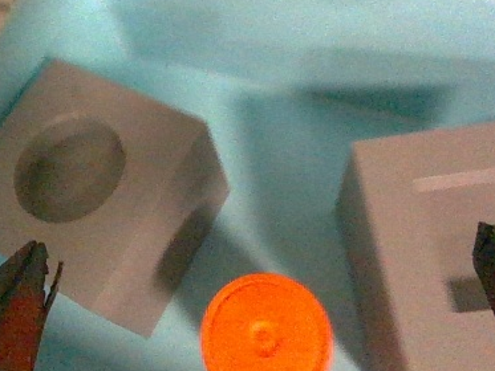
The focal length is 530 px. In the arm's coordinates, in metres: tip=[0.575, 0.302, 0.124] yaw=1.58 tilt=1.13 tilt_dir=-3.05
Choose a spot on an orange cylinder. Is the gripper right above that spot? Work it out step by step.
Orange cylinder: at (266, 341)
Going straight down, the gripper lands at: (264, 352)
Gap right in the picture: about 0.001 m
Gap up in the picture: about 0.003 m
Picture right, in the arm's axes = (cos(yaw), sin(yaw)) = (cos(1.58), sin(1.58)) = (-0.009, 1.000)
Picture up, in the arm's axes = (-sin(yaw), cos(yaw)) = (-1.000, -0.009)
Move = gap right * picture right + gap up * picture up = 0.001 * (-0.009, 1.000) + 0.003 * (-1.000, -0.009) = (-0.003, 0.001) m
Goal = tip + move = (0.575, 0.302) + (-0.003, 0.001) = (0.572, 0.303) m
Length of the move = sqrt((-0.003)^2 + 0.001^2) = 0.003 m
Lined up (within 0.02 m)? 0.003 < 0.02, so yes
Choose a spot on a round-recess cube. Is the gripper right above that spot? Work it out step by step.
Round-recess cube: at (89, 187)
Going straight down, the gripper lands at: (264, 352)
Gap right in the picture: about -0.070 m
Gap up in the picture: about 0.067 m
Picture right, in the arm's axes = (cos(yaw), sin(yaw)) = (cos(1.58), sin(1.58)) = (-0.009, 1.000)
Picture up, in the arm's axes = (-sin(yaw), cos(yaw)) = (-1.000, -0.009)
Move = gap right * picture right + gap up * picture up = -0.070 * (-0.009, 1.000) + 0.067 * (-1.000, -0.009) = (-0.066, -0.071) m
Goal = tip + move = (0.575, 0.302) + (-0.066, -0.071) = (0.509, 0.231) m
Length of the move = sqrt((-0.066)^2 + (-0.071)^2) = 0.097 m
Lined up (within 0.02 m)? 0.097 >= 0.02, so no
